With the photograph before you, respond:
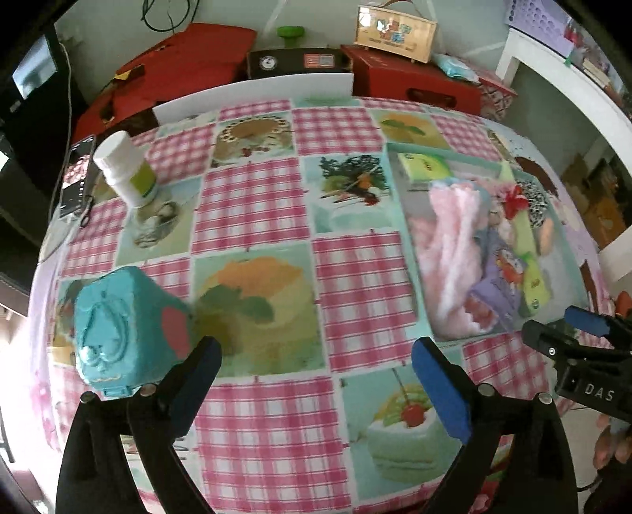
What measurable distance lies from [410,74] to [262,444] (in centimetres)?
64.6

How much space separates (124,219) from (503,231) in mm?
464

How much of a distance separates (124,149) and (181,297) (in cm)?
17.9

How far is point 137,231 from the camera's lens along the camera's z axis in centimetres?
23.6

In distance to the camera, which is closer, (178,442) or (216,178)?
(178,442)

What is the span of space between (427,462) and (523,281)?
0.183 m

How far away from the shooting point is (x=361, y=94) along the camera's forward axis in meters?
0.417

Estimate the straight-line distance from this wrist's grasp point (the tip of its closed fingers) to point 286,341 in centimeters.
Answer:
6.7

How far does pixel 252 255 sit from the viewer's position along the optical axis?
0.721 ft

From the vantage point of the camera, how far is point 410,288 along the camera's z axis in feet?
0.677

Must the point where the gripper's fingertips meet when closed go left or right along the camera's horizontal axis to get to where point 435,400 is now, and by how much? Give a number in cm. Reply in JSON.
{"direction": "right", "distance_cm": 4.9}

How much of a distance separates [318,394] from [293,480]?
78 mm

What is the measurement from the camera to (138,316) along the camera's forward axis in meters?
0.114

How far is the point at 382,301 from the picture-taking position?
0.202 meters

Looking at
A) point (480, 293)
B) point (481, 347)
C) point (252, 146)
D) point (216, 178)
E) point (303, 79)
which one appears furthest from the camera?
point (303, 79)

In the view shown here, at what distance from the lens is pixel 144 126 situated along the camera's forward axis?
432mm

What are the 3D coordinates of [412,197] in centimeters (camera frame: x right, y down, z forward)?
(11.0, -8.4, 24.7)

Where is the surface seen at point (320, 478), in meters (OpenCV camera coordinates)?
(0.004, 0.161, 0.138)

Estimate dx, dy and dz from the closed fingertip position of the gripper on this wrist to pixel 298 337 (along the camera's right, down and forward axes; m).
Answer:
(-0.013, 0.018, 0.061)

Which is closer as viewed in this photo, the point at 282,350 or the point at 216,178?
the point at 282,350

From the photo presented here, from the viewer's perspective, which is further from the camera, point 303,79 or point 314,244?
point 303,79

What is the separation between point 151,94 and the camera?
300 mm

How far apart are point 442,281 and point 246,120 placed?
34.4 cm

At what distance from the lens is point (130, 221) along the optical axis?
0.243 meters

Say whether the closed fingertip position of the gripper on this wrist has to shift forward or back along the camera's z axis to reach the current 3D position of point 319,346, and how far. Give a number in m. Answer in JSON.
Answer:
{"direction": "forward", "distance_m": 0.058}

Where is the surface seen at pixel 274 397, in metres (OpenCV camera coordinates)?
(-0.032, 0.099, 0.171)

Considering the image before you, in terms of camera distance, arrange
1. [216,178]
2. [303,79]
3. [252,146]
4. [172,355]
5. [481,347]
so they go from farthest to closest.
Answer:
[303,79], [252,146], [216,178], [481,347], [172,355]
